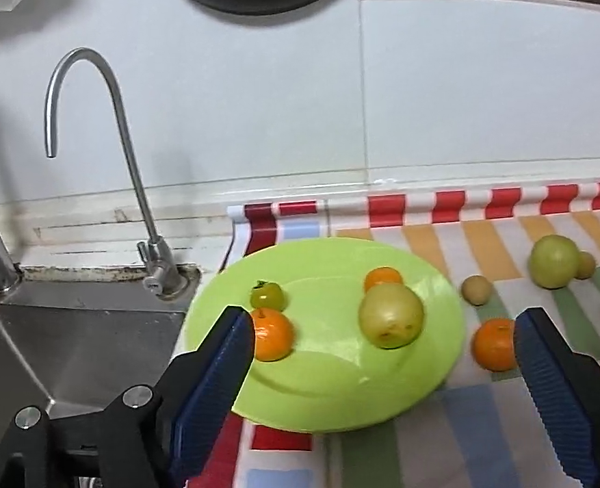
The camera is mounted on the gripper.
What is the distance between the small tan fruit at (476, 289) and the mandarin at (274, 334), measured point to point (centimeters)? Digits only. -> 16.9
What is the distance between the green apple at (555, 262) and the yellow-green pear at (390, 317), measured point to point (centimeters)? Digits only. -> 16.1
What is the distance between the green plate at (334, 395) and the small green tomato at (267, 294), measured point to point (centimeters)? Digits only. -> 10.4
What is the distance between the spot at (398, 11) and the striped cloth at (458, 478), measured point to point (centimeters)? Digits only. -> 39.1
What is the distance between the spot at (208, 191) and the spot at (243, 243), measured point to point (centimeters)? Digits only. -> 7.3
